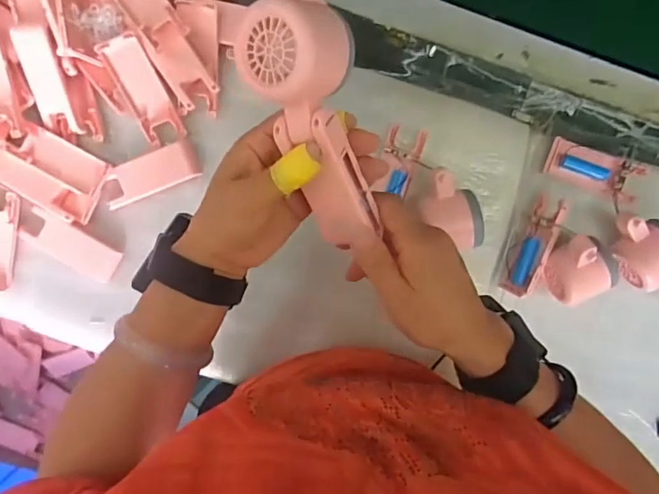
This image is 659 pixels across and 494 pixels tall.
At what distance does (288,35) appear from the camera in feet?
0.93

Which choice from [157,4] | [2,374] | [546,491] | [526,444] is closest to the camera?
[546,491]

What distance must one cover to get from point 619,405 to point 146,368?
1.711 feet

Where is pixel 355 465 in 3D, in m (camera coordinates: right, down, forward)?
(0.014, 0.116, 0.269)

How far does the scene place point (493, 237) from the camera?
0.53m

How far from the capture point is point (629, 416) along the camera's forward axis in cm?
57.3

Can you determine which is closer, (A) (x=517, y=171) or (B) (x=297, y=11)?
(B) (x=297, y=11)

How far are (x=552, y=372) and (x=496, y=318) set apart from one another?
0.06m

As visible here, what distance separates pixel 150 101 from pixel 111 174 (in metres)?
0.08

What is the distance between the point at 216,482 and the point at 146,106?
0.38 m

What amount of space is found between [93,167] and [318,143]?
0.29 meters

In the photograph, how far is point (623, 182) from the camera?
514 mm

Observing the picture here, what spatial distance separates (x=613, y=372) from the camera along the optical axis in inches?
22.81

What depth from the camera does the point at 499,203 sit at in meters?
0.53

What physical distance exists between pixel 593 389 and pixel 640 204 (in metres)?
0.22

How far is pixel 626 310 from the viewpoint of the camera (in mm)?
569

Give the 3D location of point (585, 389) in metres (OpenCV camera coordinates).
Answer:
(0.301, 0.168, 0.593)

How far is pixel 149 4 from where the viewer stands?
0.46 meters

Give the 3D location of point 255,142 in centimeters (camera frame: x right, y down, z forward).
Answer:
(-5.0, -7.0, 33.7)

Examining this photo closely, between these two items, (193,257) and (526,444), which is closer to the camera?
(526,444)

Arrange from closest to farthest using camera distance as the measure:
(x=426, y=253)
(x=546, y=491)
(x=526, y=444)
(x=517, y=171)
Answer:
1. (x=546, y=491)
2. (x=526, y=444)
3. (x=426, y=253)
4. (x=517, y=171)

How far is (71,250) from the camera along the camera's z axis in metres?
0.52

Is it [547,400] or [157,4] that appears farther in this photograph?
[157,4]
